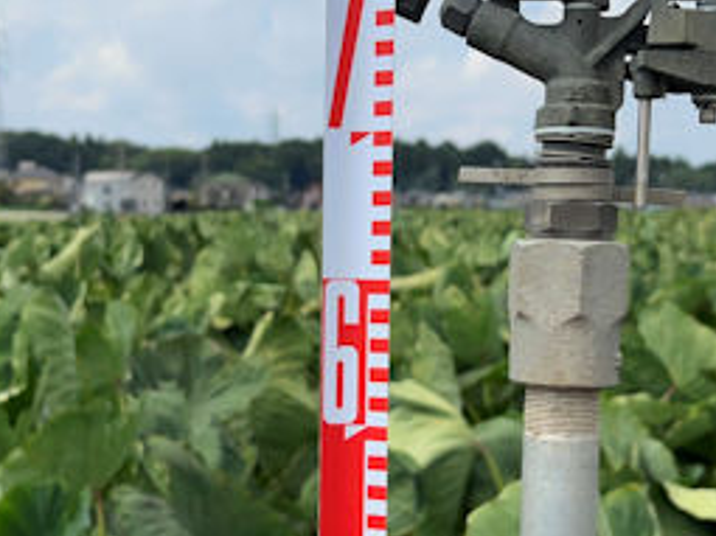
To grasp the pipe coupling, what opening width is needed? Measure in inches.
1.7
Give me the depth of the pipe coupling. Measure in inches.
27.2
